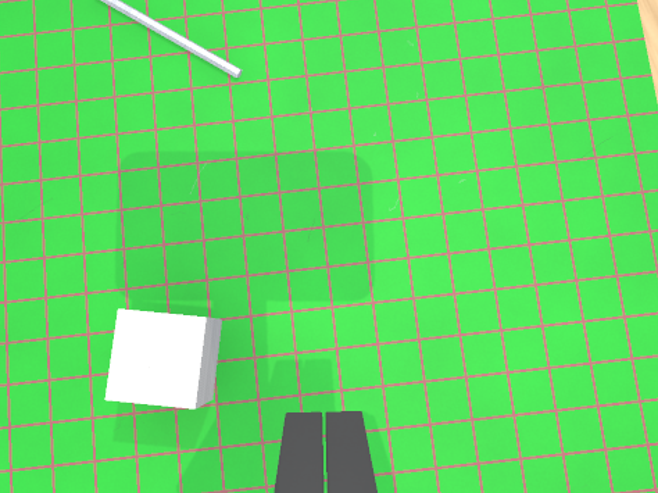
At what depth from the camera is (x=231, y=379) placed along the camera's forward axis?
20.6cm

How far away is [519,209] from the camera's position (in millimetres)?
214

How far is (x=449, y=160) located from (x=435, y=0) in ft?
0.20

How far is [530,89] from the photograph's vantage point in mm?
220

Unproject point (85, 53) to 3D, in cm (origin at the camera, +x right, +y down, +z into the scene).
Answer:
(-9.0, -7.1, 22.3)

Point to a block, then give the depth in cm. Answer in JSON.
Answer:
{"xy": [163, 358], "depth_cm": 18.0}

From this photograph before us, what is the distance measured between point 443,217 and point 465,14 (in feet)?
0.25

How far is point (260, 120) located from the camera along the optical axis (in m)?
0.22

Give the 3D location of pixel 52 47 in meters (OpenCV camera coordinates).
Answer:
(-0.103, -0.074, 0.223)

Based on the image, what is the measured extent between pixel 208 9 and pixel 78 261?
0.341ft

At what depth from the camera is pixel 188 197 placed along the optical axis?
21.5cm

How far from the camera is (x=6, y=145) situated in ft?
0.71

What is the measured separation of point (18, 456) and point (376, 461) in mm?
120

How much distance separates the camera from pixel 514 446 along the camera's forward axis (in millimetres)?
203

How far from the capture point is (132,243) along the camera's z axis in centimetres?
21.3
